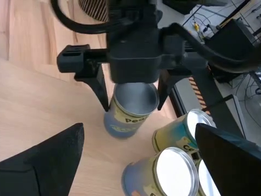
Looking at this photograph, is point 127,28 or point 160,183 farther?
point 160,183

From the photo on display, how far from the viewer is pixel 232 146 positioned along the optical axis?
7.7 cm

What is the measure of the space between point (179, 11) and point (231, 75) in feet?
4.308

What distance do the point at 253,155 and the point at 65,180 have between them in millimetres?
78

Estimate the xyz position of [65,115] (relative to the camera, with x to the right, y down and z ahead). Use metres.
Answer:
(-0.111, 0.029, 0.296)

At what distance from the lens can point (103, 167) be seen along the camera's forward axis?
0.285 metres

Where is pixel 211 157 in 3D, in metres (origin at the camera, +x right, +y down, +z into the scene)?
(0.042, 0.031, 0.093)

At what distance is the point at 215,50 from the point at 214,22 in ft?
4.251

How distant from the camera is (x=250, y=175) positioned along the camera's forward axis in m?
0.069

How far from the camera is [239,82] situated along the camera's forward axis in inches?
100.01

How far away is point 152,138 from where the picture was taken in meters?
0.357

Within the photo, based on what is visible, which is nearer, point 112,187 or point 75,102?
point 112,187

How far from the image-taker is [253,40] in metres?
2.074

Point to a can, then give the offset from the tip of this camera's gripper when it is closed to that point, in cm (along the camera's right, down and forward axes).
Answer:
(130,111), offset (-0.8, -0.1, 13.2)

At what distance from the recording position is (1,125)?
24.4 centimetres

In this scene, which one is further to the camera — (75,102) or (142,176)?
(75,102)

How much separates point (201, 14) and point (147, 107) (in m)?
3.482

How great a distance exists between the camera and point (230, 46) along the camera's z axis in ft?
7.052
